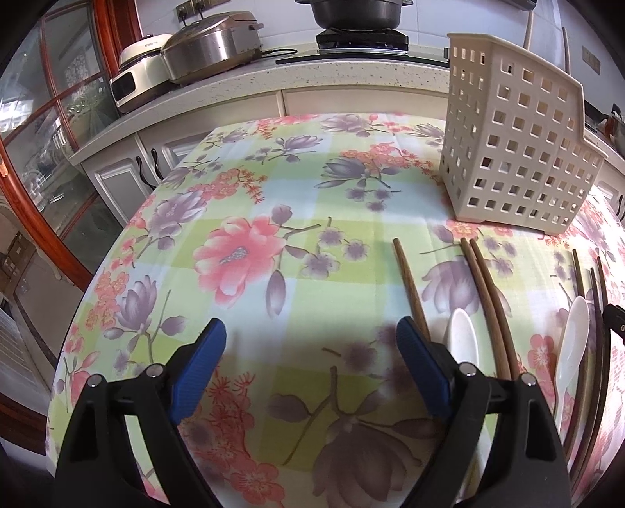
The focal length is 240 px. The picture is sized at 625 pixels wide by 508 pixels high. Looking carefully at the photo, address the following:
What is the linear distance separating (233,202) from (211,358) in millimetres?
164

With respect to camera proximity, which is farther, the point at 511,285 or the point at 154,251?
the point at 154,251

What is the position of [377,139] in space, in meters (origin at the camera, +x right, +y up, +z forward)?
(0.086, 0.153, 0.279)

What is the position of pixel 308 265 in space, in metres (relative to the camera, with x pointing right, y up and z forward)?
(-0.002, -0.005, 0.165)

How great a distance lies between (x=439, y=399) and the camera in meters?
0.064

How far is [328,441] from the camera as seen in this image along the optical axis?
0.311 feet

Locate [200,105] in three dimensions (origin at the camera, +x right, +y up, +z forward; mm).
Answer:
(-205, 281, 348)

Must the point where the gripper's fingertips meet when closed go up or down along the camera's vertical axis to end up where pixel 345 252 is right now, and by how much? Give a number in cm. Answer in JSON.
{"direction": "up", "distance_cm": 3.8}

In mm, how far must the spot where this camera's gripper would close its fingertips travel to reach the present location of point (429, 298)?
75

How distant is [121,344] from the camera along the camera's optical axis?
0.138 m

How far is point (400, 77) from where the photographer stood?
268 mm

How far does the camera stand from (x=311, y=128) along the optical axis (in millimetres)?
320

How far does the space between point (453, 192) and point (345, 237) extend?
4.05 inches

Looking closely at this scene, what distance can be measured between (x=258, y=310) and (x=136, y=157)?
612 millimetres

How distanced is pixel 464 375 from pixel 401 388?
0.167 feet

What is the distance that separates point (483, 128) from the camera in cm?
10.7

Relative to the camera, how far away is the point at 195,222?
21.4 cm

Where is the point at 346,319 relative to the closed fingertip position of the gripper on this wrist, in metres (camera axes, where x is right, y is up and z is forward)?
(0.021, -0.001, 0.006)

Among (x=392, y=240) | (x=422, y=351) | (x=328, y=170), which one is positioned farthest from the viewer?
(x=328, y=170)

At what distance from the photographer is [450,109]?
0.517 feet

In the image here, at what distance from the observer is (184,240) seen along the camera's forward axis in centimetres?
19.9

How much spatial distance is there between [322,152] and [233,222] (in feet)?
0.449

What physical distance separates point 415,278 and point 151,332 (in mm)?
191

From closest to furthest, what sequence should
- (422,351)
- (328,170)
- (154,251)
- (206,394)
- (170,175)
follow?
(422,351), (206,394), (154,251), (328,170), (170,175)

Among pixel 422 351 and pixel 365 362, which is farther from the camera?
pixel 365 362

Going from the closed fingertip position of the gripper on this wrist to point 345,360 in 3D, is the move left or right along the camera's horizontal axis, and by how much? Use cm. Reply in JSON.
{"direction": "right", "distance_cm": 1.9}
